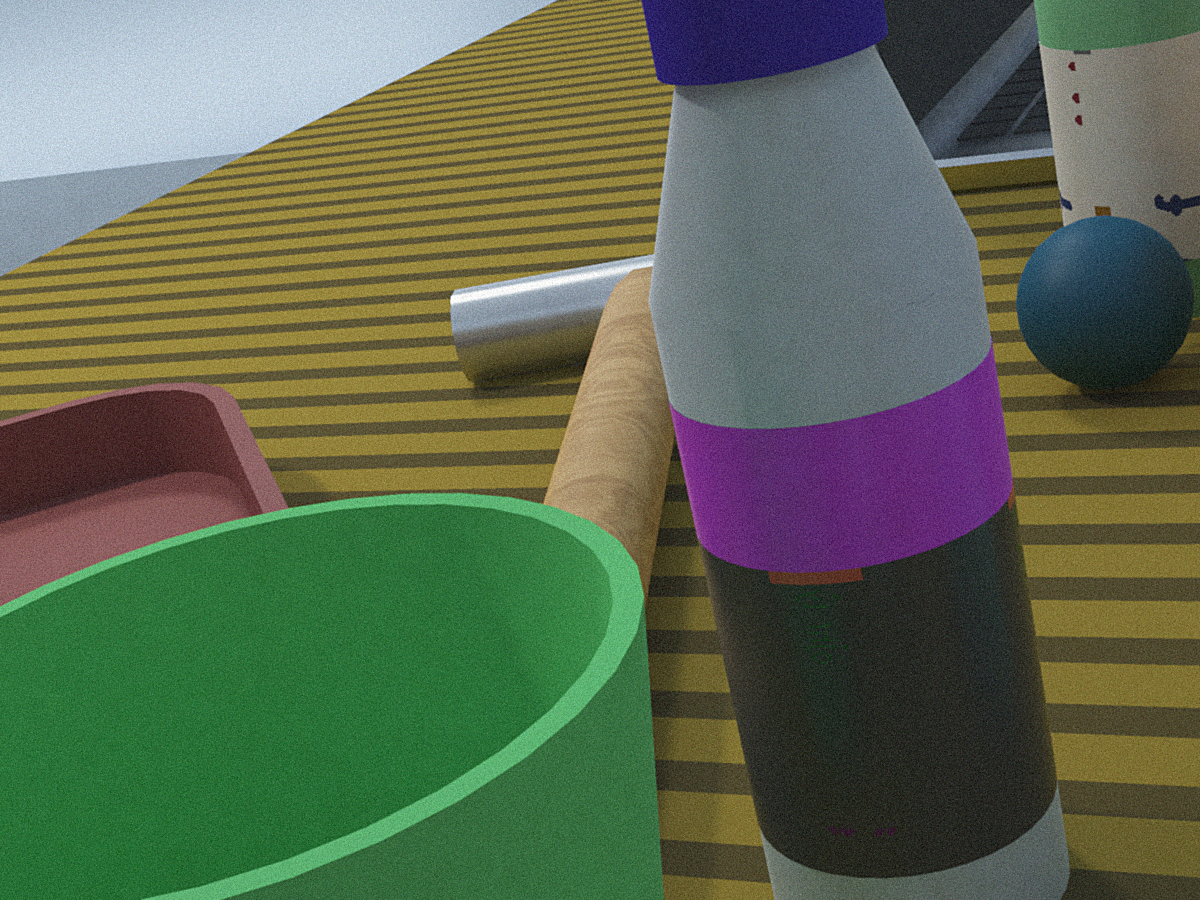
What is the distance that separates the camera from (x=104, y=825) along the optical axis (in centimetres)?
23.2

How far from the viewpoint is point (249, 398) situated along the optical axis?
23.82 inches

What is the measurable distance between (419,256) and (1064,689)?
0.427 metres

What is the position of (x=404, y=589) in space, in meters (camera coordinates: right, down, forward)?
(-0.023, 0.016, 0.233)

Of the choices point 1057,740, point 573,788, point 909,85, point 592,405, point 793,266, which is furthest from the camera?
point 909,85

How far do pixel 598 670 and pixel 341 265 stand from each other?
1.885ft

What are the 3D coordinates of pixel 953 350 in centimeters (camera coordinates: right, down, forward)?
(4.5, -1.3, 25.3)

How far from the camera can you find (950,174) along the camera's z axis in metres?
0.648

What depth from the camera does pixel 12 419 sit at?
0.538 m

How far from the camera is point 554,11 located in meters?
1.252

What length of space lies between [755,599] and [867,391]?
3.4 centimetres

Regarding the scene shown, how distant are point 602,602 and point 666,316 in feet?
0.208

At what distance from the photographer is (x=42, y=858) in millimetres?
225

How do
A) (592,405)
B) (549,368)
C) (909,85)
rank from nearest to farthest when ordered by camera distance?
1. (592,405)
2. (549,368)
3. (909,85)

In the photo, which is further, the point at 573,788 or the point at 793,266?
the point at 793,266

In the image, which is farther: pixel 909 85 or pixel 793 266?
pixel 909 85

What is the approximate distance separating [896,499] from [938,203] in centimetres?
3.8

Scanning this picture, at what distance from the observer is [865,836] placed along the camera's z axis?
0.272 metres

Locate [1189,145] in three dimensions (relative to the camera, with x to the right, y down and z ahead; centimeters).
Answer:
(14.2, -7.4, 48.2)

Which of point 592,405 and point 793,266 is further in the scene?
point 592,405

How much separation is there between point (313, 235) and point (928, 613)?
570 millimetres

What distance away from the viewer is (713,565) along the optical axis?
0.272m

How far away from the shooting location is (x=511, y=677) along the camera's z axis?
0.228m
